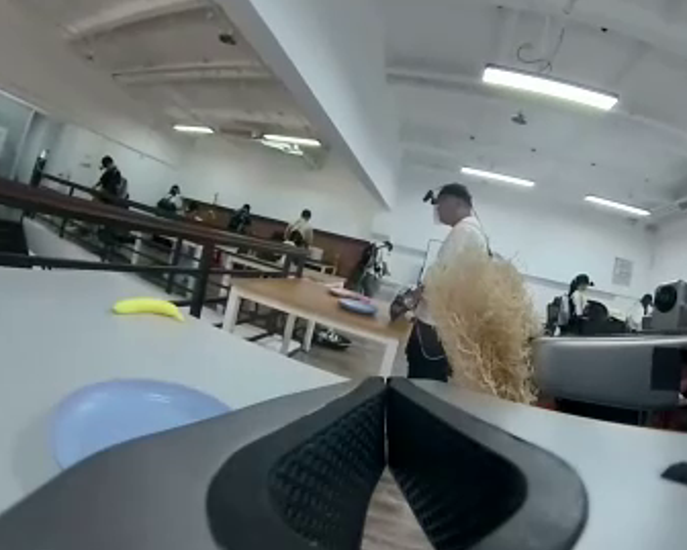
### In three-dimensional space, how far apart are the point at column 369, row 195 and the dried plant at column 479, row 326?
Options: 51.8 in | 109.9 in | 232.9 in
232.9 in

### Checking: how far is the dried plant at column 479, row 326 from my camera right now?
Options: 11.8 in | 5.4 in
5.4 in

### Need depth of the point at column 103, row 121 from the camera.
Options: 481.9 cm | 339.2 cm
481.9 cm

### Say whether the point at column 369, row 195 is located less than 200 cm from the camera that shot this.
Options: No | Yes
No

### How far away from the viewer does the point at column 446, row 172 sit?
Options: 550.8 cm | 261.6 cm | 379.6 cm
550.8 cm

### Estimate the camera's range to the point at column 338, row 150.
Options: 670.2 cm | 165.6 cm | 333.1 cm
333.1 cm

